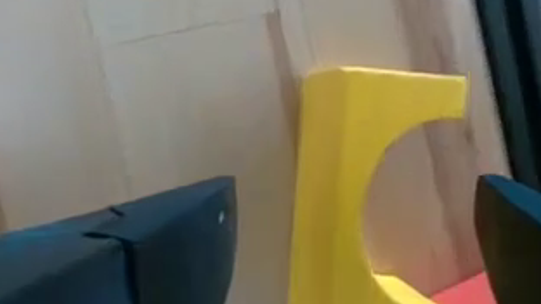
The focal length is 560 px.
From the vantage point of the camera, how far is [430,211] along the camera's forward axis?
0.491ft

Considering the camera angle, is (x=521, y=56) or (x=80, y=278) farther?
(x=521, y=56)

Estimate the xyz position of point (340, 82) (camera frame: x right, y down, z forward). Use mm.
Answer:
(15, -15, 116)

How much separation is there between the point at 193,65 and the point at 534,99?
9.6 cm

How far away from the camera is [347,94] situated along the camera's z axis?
4.47 inches

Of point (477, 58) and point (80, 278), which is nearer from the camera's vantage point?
point (80, 278)

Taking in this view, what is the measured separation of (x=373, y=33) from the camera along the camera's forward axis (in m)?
0.14

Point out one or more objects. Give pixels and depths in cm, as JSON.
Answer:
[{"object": "yellow arch block", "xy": [345, 205], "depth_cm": 11.6}]

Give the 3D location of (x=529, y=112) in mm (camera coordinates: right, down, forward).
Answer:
(73, -11, 154)

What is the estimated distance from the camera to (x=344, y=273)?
0.12 metres

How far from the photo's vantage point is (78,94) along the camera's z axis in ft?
0.42

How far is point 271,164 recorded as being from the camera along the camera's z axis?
0.456 ft

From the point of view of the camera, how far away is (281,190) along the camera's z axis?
14.0cm

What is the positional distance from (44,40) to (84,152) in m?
0.03

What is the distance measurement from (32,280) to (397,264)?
114 mm

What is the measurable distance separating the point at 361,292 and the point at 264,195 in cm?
3.5

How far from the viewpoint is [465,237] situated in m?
0.15

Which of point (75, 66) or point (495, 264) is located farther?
point (75, 66)
